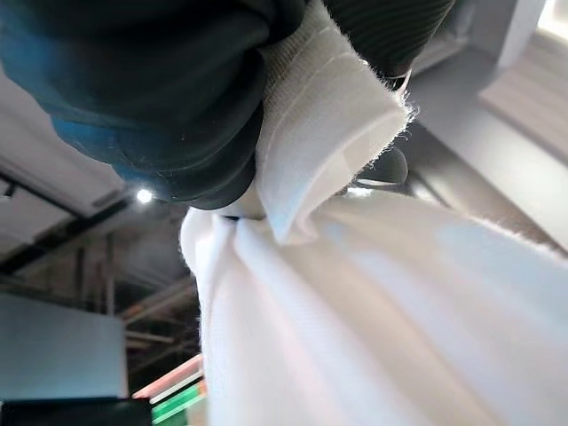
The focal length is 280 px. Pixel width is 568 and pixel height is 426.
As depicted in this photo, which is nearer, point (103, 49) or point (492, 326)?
point (103, 49)

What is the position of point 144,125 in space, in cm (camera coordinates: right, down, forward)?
(-2.9, -2.3, 6.4)

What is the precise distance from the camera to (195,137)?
6.9 cm

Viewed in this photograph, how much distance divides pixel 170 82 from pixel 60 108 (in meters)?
0.028

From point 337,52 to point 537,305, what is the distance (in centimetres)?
10.9

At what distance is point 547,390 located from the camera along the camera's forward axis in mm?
87

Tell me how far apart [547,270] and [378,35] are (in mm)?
107

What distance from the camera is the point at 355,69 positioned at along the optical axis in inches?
2.96

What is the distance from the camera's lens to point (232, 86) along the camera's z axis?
0.226 ft

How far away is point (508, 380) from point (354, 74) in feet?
0.352

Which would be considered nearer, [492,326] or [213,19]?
[213,19]

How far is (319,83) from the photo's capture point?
0.077 meters

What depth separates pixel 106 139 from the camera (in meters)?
0.068

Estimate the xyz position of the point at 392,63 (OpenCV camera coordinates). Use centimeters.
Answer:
(5.2, -7.0, 12.0)

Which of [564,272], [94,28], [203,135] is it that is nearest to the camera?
[94,28]

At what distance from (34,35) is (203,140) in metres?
0.035

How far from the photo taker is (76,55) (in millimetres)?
50

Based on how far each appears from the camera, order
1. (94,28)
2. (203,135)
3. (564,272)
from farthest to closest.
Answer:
(564,272)
(203,135)
(94,28)

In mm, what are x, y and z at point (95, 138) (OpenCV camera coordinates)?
(-43, -21, 69)

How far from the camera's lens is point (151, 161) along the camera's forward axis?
0.232 feet

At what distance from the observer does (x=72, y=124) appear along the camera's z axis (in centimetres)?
6.9
